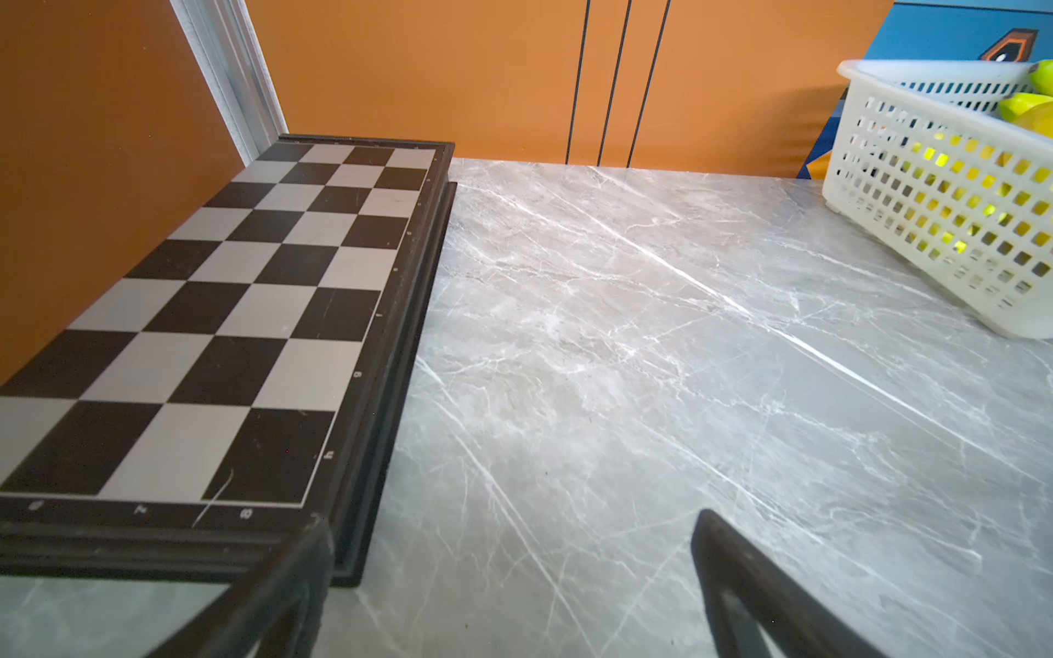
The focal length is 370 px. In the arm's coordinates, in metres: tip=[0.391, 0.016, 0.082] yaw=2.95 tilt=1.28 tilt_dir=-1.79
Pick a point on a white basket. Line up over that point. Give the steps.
White basket: pixel (938, 176)
Going straight down, the gripper lands at: (505, 600)
Offset right in the image: about 0.305 m
Offset up in the image: about 0.223 m
Image right, in the arm's axes = (cos(yaw), sin(yaw)) = (cos(2.95), sin(2.95)) = (-0.982, 0.190)
Image up, in the arm's axes = (-sin(yaw), cos(yaw)) = (-0.190, -0.982)
Move = offset right * image right + offset up * image up = 0.305 * (-0.982, 0.190) + 0.223 * (-0.190, -0.982) = (-0.342, -0.161) m
Goal = tip + move = (0.391, 0.016) + (-0.342, -0.161) = (0.049, -0.145) m
Length of the move = sqrt((-0.342)^2 + (-0.161)^2) = 0.378 m
Already lined up (within 0.02 m)? 0.378 >= 0.02, so no
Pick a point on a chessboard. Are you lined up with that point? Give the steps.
Chessboard: pixel (199, 419)
Going straight down, the gripper lands at: (505, 600)
Offset right in the image: about -0.125 m
Offset up in the image: about 0.049 m
Image right, in the arm's axes = (cos(yaw), sin(yaw)) = (cos(2.95), sin(2.95)) = (-0.982, 0.190)
Image up, in the arm's axes = (-sin(yaw), cos(yaw)) = (-0.190, -0.982)
Move = offset right * image right + offset up * image up = -0.125 * (-0.982, 0.190) + 0.049 * (-0.190, -0.982) = (0.113, -0.072) m
Goal = tip + move = (0.391, 0.016) + (0.113, -0.072) = (0.504, -0.056) m
Length of the move = sqrt(0.113^2 + (-0.072)^2) = 0.134 m
Lined up (within 0.02 m)? 0.134 >= 0.02, so no
